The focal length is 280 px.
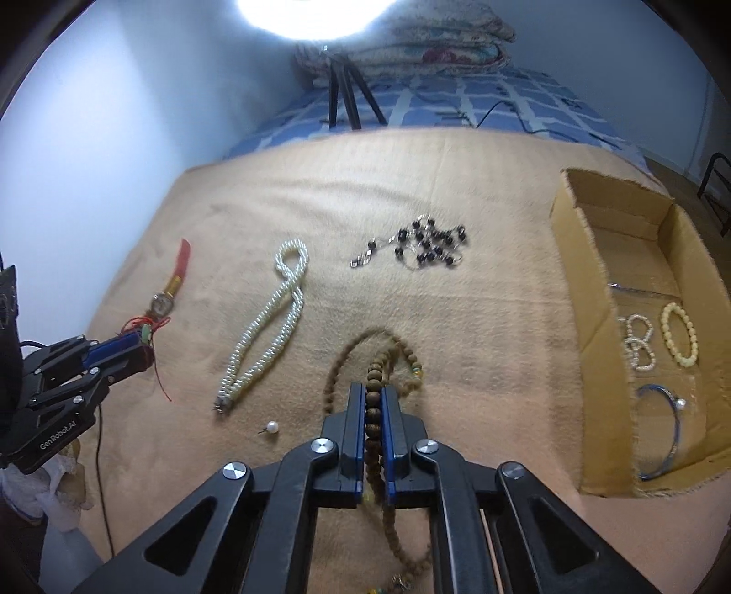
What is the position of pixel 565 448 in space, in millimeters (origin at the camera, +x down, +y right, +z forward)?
(85, 128, 134)

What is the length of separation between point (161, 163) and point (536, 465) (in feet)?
2.512

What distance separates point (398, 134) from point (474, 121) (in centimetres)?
17.0

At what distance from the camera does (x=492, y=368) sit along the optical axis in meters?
0.175

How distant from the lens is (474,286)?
0.692 feet

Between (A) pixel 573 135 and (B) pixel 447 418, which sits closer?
(B) pixel 447 418

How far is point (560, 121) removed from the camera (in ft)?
1.263

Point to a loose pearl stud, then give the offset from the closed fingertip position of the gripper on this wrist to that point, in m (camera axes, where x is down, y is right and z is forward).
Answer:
[271,428], offset (0.043, -0.071, 0.053)

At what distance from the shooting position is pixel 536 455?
0.138 m

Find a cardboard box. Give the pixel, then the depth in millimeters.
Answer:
(594, 283), 137 millimeters

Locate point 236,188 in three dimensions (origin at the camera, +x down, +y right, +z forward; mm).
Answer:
(-213, -217, 392)

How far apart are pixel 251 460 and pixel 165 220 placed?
485mm

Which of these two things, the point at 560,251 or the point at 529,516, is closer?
the point at 529,516

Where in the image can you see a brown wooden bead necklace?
(374, 402)

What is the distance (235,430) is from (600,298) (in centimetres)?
27.0

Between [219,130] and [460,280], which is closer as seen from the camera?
[460,280]

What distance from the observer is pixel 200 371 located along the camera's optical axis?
0.735ft

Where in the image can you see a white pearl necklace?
[269,347]

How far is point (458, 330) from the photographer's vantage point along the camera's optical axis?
0.195m

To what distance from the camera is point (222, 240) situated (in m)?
0.322

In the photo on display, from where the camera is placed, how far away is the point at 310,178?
0.348 metres

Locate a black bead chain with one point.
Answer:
[424, 243]
